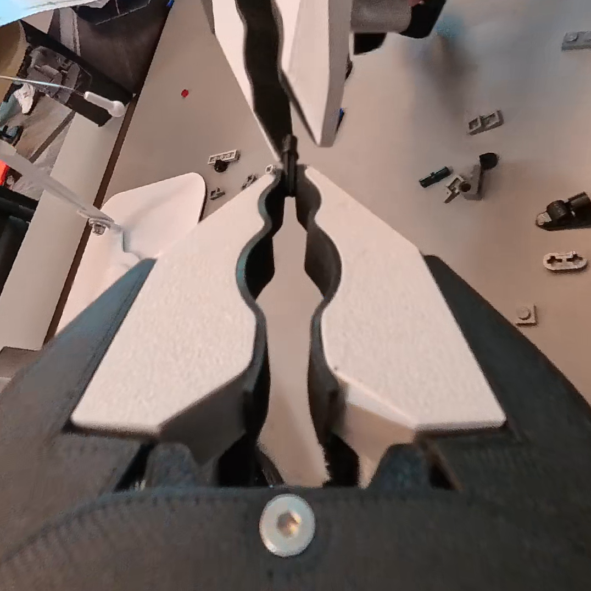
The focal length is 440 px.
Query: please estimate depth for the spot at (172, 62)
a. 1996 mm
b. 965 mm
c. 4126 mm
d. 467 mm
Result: d. 467 mm
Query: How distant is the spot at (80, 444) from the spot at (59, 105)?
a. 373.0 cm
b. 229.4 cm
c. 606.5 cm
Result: a. 373.0 cm
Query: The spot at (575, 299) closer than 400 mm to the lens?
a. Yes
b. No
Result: a. Yes
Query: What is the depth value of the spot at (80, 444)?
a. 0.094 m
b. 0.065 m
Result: b. 0.065 m
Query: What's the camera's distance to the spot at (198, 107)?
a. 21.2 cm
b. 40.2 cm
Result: b. 40.2 cm
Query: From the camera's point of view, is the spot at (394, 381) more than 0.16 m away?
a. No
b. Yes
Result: a. No
